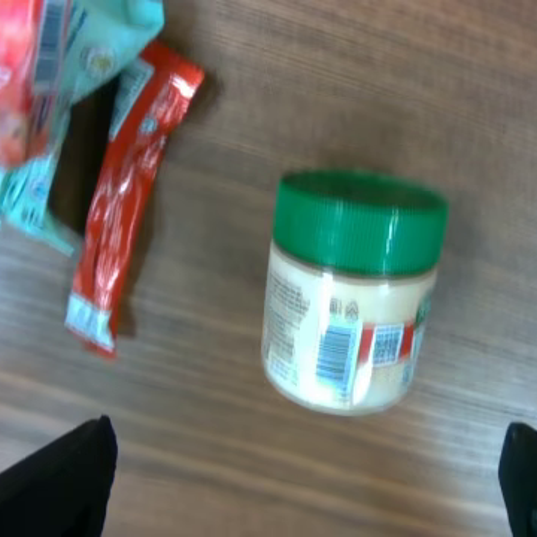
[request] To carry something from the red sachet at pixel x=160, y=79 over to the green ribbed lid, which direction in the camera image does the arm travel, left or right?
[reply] right
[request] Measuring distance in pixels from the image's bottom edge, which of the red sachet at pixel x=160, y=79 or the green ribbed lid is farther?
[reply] the red sachet
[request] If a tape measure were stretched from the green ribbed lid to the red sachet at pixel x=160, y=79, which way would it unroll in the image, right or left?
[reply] left
